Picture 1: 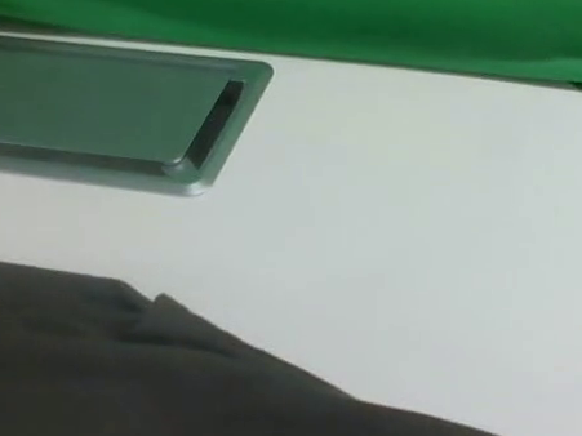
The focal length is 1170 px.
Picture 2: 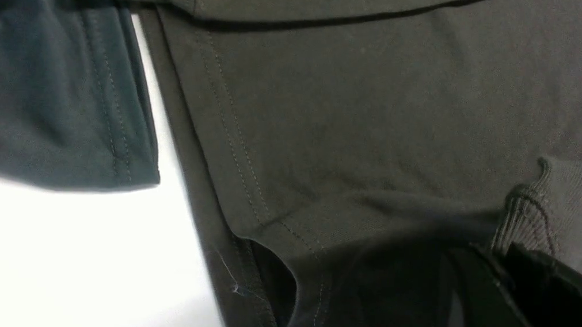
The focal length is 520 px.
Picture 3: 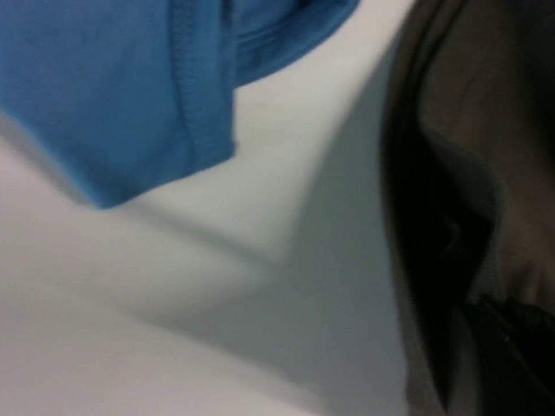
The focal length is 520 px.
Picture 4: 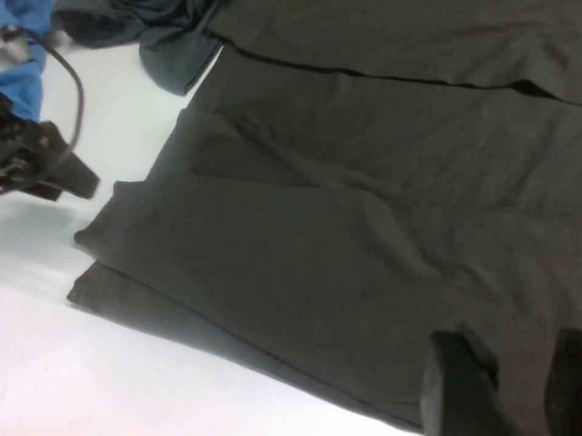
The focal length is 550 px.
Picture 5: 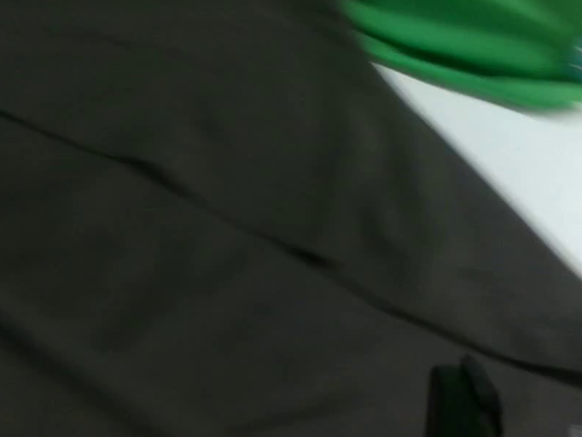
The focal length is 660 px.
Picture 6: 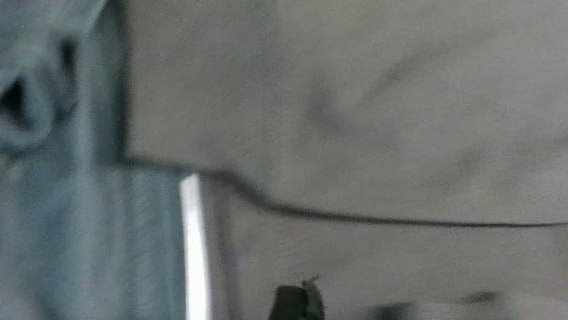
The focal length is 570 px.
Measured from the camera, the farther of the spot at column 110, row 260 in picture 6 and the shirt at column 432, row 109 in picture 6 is the shirt at column 432, row 109 in picture 6.
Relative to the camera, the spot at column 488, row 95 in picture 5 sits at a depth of 442 millimetres.
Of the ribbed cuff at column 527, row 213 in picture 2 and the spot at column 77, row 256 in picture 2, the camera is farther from the spot at column 77, row 256 in picture 2.
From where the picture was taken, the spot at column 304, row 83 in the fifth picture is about 422 millimetres away.
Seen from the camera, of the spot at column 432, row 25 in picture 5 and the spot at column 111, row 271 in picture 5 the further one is the spot at column 432, row 25 in picture 5.
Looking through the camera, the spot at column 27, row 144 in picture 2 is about 234 millimetres away.
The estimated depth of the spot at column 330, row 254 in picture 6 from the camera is 227 millimetres.
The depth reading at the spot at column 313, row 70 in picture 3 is 190 millimetres.
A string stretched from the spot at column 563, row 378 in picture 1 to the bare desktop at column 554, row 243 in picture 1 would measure 81 millimetres.
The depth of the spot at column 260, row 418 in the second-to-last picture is 332 millimetres.
